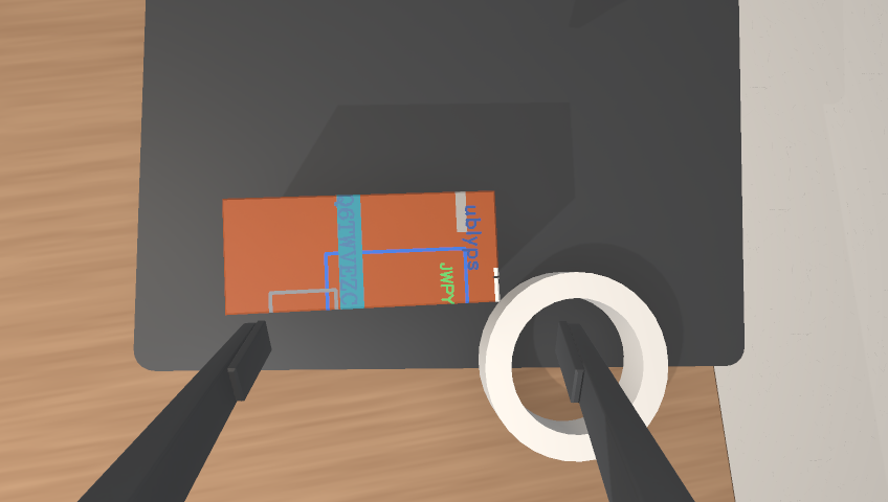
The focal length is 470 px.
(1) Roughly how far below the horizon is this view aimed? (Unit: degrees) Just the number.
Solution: 85
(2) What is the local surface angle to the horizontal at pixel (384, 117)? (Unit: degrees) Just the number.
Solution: 0
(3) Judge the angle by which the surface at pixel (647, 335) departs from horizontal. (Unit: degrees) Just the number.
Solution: 0
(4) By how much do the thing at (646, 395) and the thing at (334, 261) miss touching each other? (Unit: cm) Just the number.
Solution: 1.5
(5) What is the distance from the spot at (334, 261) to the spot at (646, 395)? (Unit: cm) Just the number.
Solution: 18.9
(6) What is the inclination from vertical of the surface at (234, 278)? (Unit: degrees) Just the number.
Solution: 90
